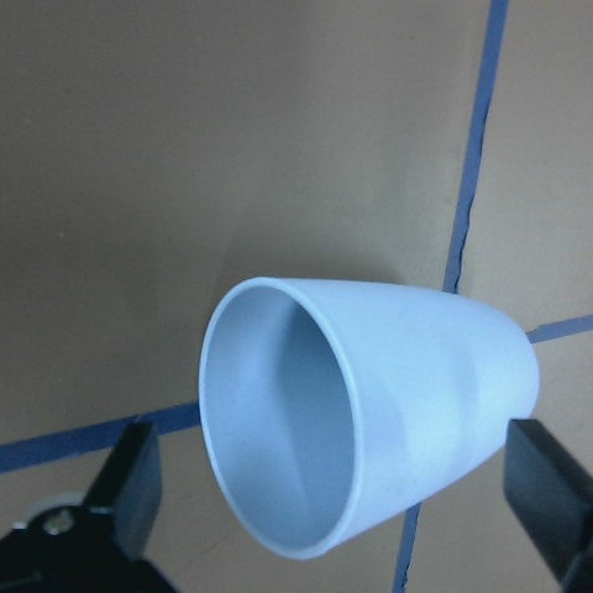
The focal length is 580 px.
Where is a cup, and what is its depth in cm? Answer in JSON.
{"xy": [355, 395], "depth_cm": 13.8}
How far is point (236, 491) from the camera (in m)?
0.181
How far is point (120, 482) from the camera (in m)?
0.114
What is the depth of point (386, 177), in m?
0.215
